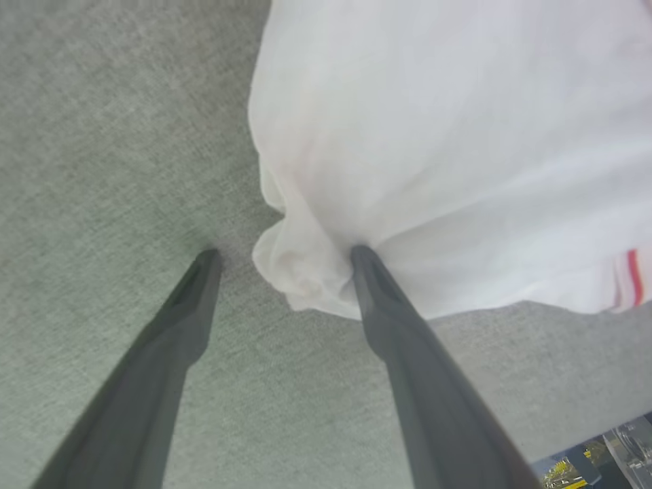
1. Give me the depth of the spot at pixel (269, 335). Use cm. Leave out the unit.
10.9
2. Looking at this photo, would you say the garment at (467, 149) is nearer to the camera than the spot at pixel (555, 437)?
Yep.
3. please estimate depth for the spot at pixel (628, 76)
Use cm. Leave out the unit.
8.4
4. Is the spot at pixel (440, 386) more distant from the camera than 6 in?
Nope.
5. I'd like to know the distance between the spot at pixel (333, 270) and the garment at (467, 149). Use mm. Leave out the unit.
50
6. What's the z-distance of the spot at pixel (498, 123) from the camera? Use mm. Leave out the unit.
88
